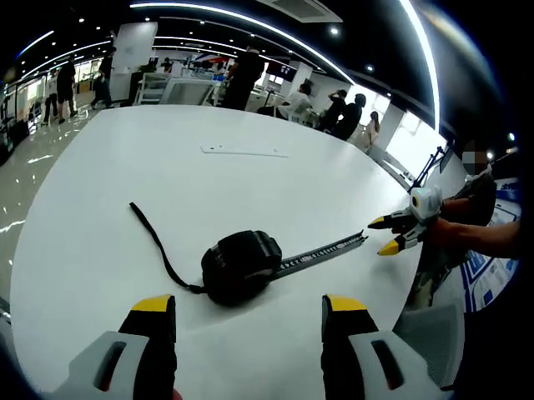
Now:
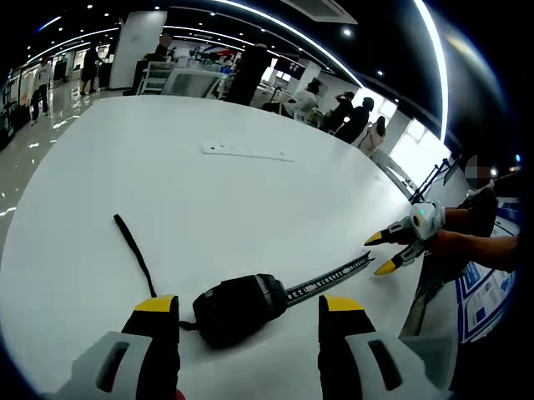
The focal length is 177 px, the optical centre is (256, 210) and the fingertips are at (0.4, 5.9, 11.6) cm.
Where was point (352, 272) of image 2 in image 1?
[346, 247]
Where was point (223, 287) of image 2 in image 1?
[227, 242]
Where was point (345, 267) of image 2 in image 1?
[338, 243]
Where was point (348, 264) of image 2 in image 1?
[342, 241]
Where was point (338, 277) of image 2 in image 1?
[332, 250]
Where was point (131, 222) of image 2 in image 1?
[145, 209]
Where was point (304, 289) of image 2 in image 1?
[300, 259]
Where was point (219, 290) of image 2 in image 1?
[224, 244]
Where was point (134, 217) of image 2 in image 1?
[148, 207]
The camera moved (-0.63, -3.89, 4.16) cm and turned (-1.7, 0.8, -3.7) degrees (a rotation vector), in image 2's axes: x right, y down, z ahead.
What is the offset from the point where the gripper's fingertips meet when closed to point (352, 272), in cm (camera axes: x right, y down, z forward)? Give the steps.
Match in image 1: (346, 247)
Lens distortion: too large to triangulate
Depth by eye ≈ 28.3 cm
Right of the camera ≈ 18.2 cm
Down from the camera ≈ 11.6 cm
Offset = (right, down, depth) - fingertips = (18.2, 11.6, 28.3) - (0.4, 5.9, 11.6) = (17.8, 5.7, 16.7) cm
Is that point where the fingertips would close? no
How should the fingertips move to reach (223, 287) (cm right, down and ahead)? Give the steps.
Match in image 1: (227, 242)
Lens distortion: too large to triangulate
Depth by eye ≈ 12.3 cm
Right of the camera ≈ -2.5 cm
Down from the camera ≈ 5.8 cm
Offset = (right, down, depth) - fingertips = (-2.5, 5.8, 12.3) - (0.4, 5.9, 11.6) = (-2.9, -0.1, 0.7) cm
Is that point where the fingertips would close? maybe
